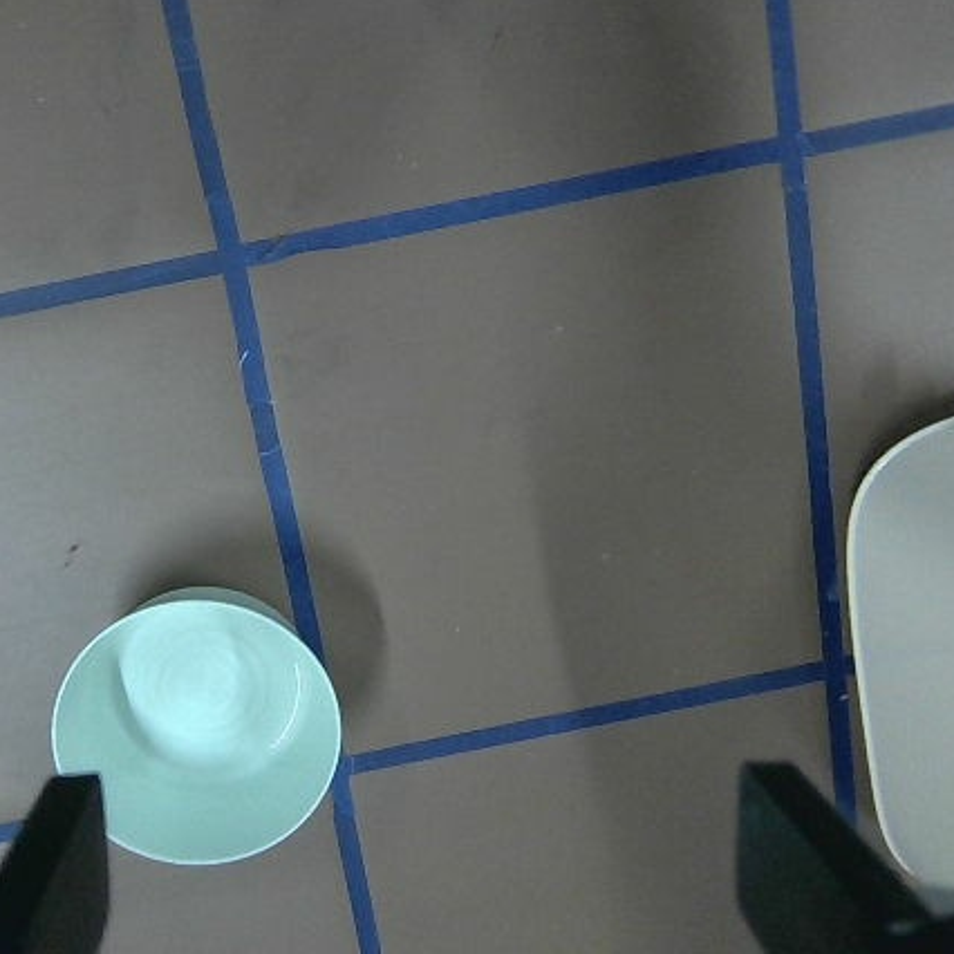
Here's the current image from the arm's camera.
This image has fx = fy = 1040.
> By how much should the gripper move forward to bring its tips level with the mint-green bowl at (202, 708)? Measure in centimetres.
~30.1 cm
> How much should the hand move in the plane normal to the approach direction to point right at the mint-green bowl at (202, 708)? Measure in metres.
0.074 m to the left; 0.108 m down
